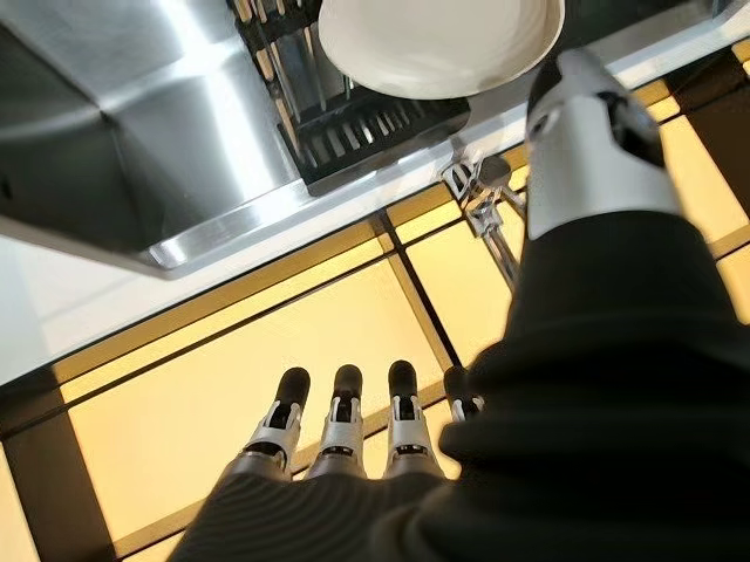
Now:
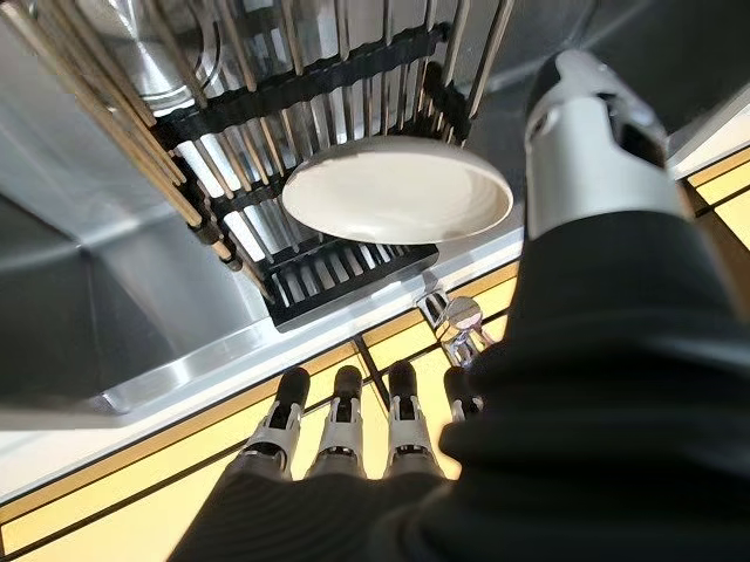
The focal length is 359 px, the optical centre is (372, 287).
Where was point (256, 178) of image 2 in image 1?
[288, 1]
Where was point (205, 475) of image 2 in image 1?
[247, 335]
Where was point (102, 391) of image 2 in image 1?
[148, 247]
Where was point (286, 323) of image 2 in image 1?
[316, 183]
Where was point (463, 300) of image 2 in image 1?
[490, 167]
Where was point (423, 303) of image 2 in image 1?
[449, 174]
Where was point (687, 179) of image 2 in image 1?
[731, 48]
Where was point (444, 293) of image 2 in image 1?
[471, 164]
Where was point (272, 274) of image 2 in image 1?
[300, 133]
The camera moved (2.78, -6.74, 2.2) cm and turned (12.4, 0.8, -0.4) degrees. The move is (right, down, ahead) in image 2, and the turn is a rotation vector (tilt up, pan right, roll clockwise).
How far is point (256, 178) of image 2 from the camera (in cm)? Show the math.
Match in image 1: (288, 1)
Lens distortion: small
Without the rotation = (288, 1) rotated by (-12.4, -0.8, 0.4) degrees = (295, 110)
Disparity in y = 110 − 178 = -68 px
Pixels from centre = 110 − 287 = -177 px
Depth = (focal length × move down − pixels from centre × move ahead) ÷ disparity = (359 × (-6.74) − (-177) × 2.2) ÷ (-68) = (-2419.66 − (-389.4)) ÷ (-68) = -2030.26 ÷ (-68) = 29.9 cm
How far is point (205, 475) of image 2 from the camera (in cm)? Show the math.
Match in image 1: (247, 335)
Lens distortion: small
Without the rotation = (247, 335) rotated by (-12.4, -0.8, 0.4) degrees = (234, 417)
Disparity in y = 417 − 475 = -58 px
Pixels from centre = 417 − 287 = 130 px
Depth = (focal length × move down − pixels from centre × move ahead) ÷ disparity = (359 × (-6.74) − 130 × 2.2) ÷ (-58) = (-2419.66 − 286) ÷ (-58) = -2705.66 ÷ (-58) = 46.6 cm
